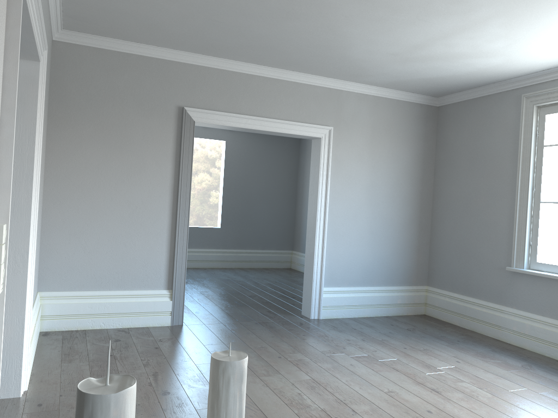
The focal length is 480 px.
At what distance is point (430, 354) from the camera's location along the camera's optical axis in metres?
4.40

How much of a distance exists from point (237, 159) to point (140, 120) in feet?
15.3

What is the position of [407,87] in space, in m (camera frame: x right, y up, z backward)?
(1.51, 1.39, -5.64)

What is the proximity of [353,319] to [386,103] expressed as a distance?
2.60 metres

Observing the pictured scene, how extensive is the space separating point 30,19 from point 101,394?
2464 millimetres

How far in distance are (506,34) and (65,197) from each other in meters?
4.04

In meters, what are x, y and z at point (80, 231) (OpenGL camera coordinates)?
(-1.85, -0.24, -4.52)

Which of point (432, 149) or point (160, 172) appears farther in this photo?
point (432, 149)

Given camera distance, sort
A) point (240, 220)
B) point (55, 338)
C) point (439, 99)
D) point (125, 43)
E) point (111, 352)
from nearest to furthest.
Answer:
point (111, 352)
point (55, 338)
point (125, 43)
point (439, 99)
point (240, 220)

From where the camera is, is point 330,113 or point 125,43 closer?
point 125,43

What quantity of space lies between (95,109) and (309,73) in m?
2.27

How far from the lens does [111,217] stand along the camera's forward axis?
15.2 feet

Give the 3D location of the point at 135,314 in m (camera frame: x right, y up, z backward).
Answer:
(-1.40, -1.06, -4.71)

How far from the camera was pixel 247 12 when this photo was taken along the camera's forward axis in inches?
146

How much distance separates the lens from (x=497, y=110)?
5.30 metres

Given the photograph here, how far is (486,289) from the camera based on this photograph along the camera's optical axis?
5.30m

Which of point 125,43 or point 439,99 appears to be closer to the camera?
point 125,43

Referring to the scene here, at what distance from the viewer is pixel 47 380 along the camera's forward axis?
325cm

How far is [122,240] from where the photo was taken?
15.3 feet

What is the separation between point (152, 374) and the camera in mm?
3492

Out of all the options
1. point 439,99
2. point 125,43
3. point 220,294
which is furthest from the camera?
point 220,294

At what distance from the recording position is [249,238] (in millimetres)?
9484

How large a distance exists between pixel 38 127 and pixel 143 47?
1916mm
